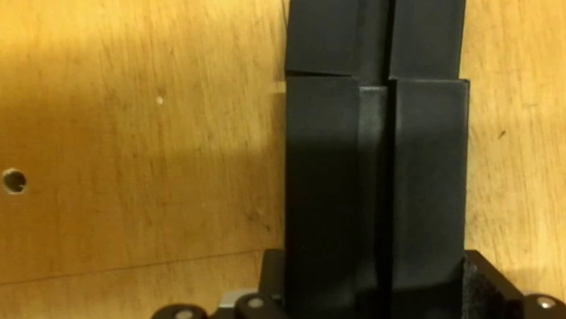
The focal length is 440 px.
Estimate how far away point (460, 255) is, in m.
0.15
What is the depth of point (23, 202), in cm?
18.0
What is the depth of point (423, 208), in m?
0.15
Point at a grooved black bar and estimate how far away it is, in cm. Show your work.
Location: (428, 22)
Endpoints: (392, 33), (461, 37)
Size in pixels = √((461 − 392)² + (37 − 33)²) = 69 px
Physical size ≈ 2.5 cm
Distance = focal length × physical size ÷ size in pixels = 440 × 2.5 ÷ 69 = 15.9 cm
